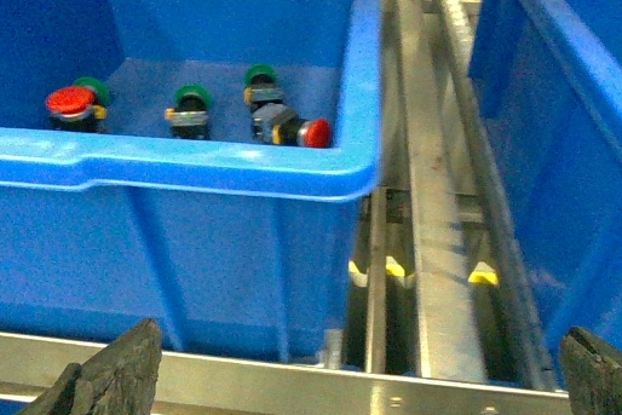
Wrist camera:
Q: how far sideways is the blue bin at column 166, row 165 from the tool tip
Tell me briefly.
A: Something like 6.5 cm left.
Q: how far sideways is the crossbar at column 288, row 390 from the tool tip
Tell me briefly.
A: Something like 2.1 cm left.
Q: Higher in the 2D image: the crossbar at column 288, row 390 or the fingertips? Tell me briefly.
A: The fingertips are higher in the 2D image.
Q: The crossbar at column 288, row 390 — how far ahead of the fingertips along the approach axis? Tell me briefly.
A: Roughly 12.1 cm.
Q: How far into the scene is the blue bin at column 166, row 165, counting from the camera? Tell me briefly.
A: Close to 19.1 cm.
